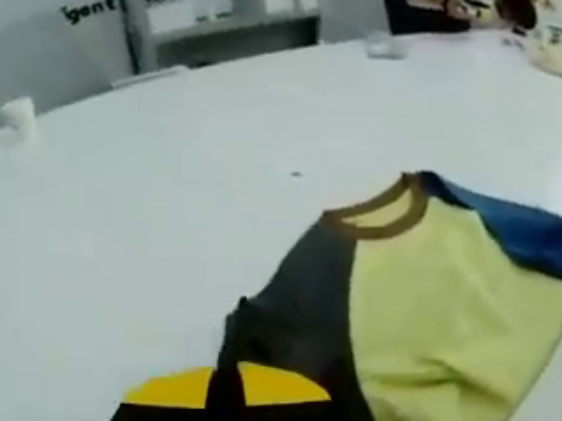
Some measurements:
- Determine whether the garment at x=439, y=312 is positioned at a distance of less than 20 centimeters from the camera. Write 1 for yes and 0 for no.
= 0
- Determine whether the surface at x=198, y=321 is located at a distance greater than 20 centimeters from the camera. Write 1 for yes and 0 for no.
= 1
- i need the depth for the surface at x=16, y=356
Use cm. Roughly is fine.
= 25
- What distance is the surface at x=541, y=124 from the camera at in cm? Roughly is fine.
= 61
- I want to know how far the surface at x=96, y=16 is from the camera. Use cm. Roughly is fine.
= 198
